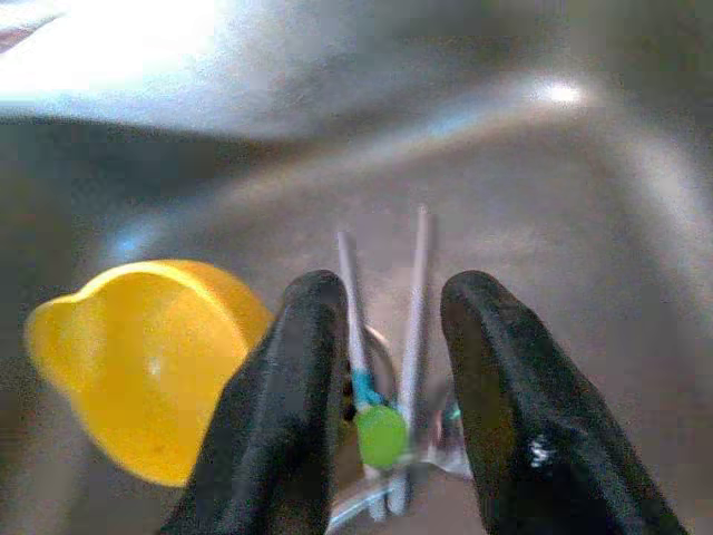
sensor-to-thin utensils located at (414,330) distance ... 0.216 m
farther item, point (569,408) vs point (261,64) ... Point (261,64)
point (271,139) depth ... 0.254 m
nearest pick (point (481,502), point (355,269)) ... Point (481,502)
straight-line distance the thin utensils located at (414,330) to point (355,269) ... 0.049 m
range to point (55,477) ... 0.259 m
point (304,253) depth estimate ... 0.260 m
